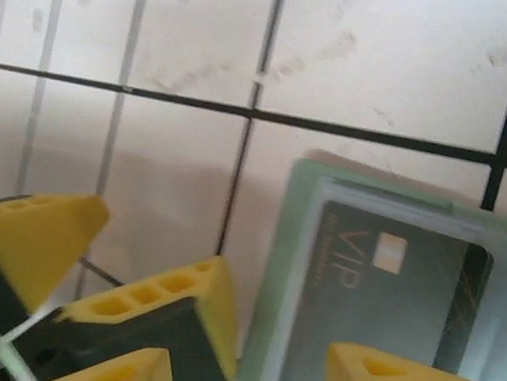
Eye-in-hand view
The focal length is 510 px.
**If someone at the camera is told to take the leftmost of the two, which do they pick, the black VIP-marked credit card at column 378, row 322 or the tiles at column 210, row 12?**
The tiles.

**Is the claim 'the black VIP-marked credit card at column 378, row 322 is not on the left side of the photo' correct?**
Yes.

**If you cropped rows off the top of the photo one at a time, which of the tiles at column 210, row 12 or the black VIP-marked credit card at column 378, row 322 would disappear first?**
The tiles.

